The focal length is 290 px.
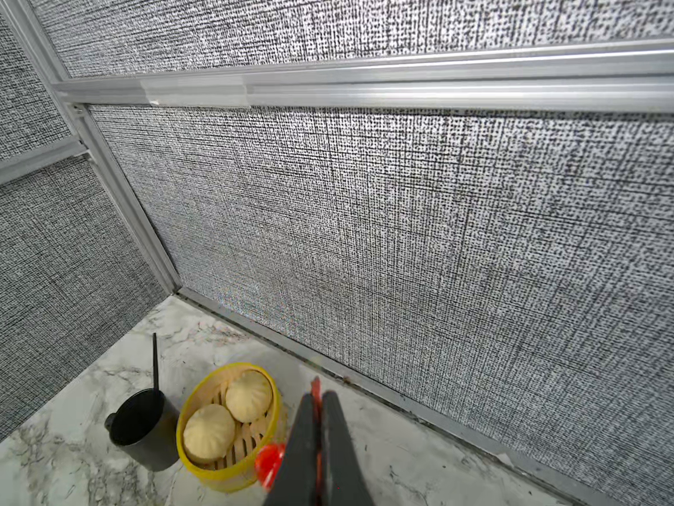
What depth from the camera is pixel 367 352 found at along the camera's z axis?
504 mm

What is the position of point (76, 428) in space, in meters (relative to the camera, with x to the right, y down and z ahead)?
(-0.498, 0.313, 0.526)

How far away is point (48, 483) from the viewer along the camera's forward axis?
0.463 m

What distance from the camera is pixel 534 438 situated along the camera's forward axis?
412mm

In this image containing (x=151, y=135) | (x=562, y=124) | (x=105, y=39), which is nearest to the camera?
(x=562, y=124)

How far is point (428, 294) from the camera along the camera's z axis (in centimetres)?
36.6

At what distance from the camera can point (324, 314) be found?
20.07 inches

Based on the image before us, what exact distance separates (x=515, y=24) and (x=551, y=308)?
0.777 feet

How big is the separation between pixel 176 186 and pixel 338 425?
0.572m

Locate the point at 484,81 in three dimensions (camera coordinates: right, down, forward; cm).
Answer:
(10.4, -11.4, 21.0)

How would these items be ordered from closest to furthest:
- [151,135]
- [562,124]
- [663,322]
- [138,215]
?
[562,124], [663,322], [151,135], [138,215]

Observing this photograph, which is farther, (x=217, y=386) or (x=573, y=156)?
(x=217, y=386)

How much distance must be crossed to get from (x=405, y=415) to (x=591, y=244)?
1.212ft

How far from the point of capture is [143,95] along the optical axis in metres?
0.386

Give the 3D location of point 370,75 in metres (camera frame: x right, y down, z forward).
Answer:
(0.028, -0.142, 0.249)

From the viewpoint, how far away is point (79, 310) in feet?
2.085

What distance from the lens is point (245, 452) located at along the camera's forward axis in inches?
17.51

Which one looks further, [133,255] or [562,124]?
[133,255]

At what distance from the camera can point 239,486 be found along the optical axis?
42.0 cm

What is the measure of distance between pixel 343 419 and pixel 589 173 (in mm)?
252

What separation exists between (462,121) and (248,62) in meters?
0.234

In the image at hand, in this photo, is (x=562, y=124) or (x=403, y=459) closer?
(x=562, y=124)

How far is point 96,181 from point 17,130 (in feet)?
0.472
